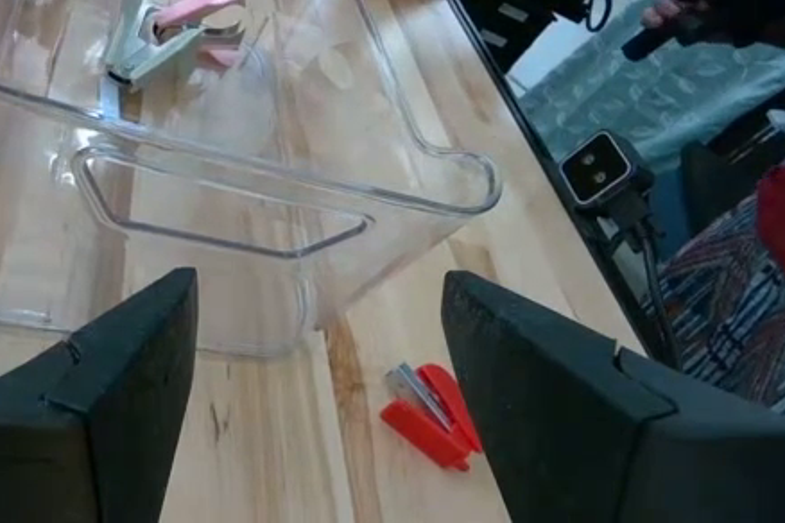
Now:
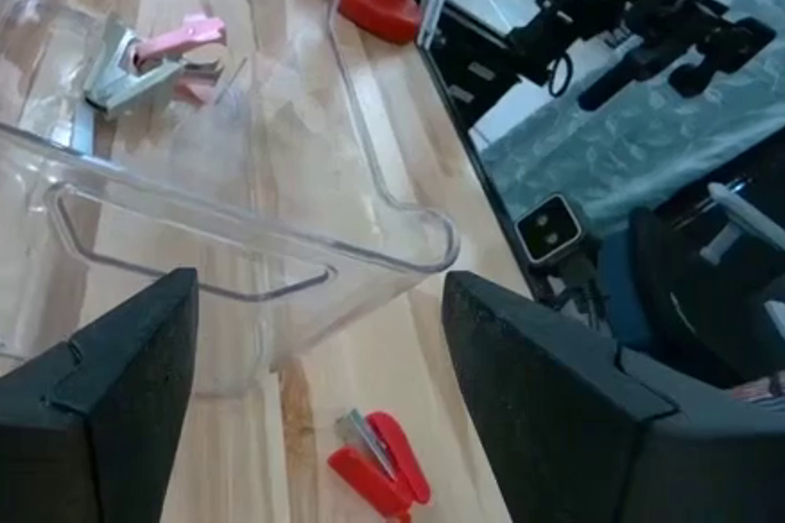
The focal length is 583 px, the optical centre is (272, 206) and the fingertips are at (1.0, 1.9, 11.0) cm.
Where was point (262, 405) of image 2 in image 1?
[309, 364]
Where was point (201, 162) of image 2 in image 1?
[230, 126]
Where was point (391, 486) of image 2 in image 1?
[447, 437]
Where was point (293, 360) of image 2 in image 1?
[337, 317]
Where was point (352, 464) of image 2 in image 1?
[405, 417]
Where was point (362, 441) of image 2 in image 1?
[414, 394]
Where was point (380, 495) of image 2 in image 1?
[436, 446]
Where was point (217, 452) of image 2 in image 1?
[268, 411]
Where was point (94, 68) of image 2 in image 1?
[114, 41]
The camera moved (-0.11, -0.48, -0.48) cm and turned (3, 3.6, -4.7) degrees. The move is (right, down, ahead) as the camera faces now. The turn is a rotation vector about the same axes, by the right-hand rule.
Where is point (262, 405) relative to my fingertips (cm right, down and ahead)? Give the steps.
Match in image 1: (309, 364)
Lens distortion: small
Without the rotation = (309, 364) rotated by (-3, -3.6, 4.7) degrees = (258, 398)
Parallax in y = 398 - 405 = -7 px, too small to triangulate
Depth ≈ 24.9 cm
Right of the camera = (x - centre x) · depth / focal length = (262 - 272) · 24.9 / 583 = -0.4 cm
Down from the camera = (y - centre y) · depth / focal length = (405 - 206) · 24.9 / 583 = 8.5 cm
Offset = (right, down, depth) - fingertips = (-0.4, 8.5, 24.9) - (1.0, 1.9, 11.0) = (-1.4, 6.6, 13.9) cm
Between the fingers? no
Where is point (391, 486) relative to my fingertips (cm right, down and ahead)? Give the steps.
Match in image 1: (447, 437)
Lens distortion: small
Without the rotation = (447, 437) rotated by (-3, -3.6, 4.7) degrees = (391, 481)
Parallax in y = 481 - 486 = -5 px, too small to triangulate
Depth ≈ 24.1 cm
Right of the camera = (x - centre x) · depth / focal length = (391 - 272) · 24.1 / 583 = 4.9 cm
Down from the camera = (y - centre y) · depth / focal length = (486 - 206) · 24.1 / 583 = 11.6 cm
Offset = (right, down, depth) - fingertips = (4.9, 11.6, 24.1) - (1.0, 1.9, 11.0) = (3.9, 9.7, 13.1) cm
Between the fingers? no
